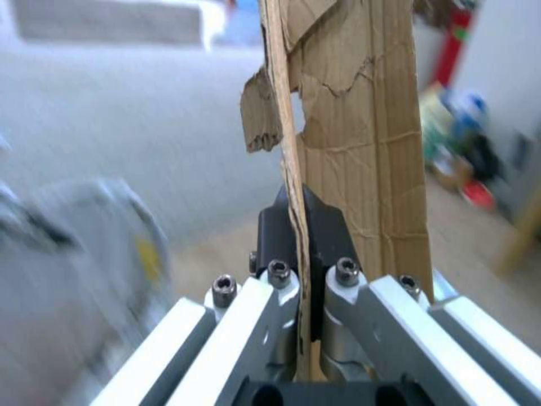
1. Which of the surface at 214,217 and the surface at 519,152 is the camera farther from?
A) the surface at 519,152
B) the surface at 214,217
A
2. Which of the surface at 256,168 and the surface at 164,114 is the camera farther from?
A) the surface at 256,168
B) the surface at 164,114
B
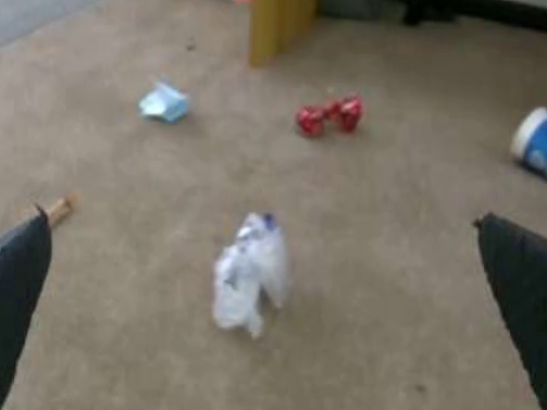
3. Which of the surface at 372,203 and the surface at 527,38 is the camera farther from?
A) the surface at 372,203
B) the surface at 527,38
B
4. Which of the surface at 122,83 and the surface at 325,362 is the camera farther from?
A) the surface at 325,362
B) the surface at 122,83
B
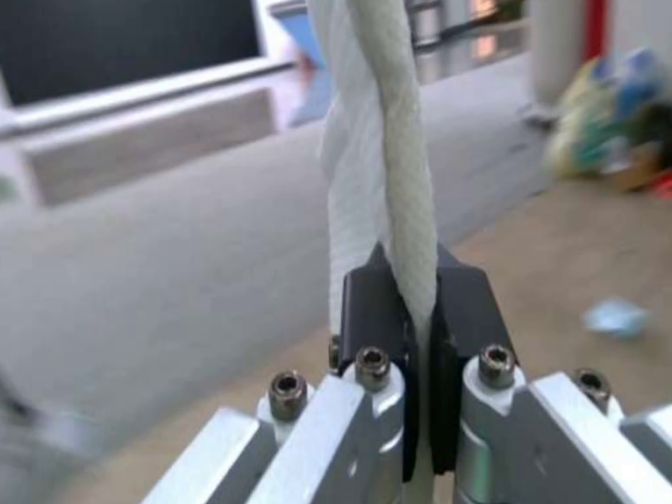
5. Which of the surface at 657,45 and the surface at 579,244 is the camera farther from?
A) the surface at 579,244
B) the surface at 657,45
B
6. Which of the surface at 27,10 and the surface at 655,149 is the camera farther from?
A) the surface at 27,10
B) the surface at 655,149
A
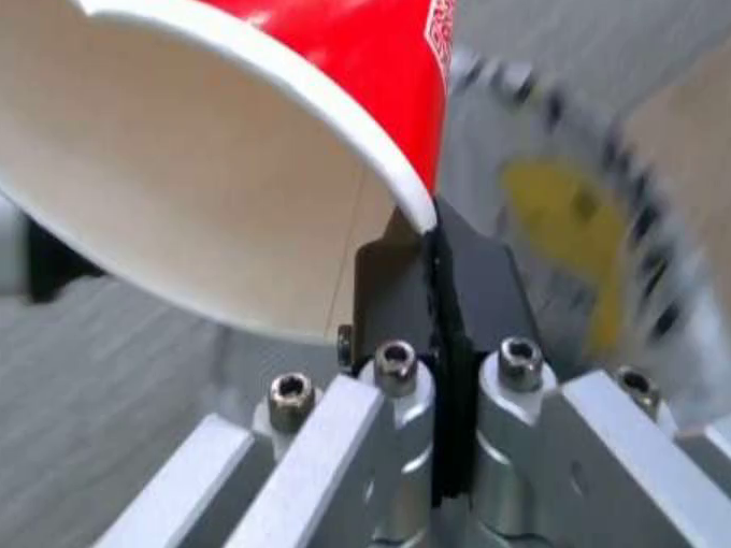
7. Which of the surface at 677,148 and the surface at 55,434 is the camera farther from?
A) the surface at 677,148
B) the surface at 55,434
B
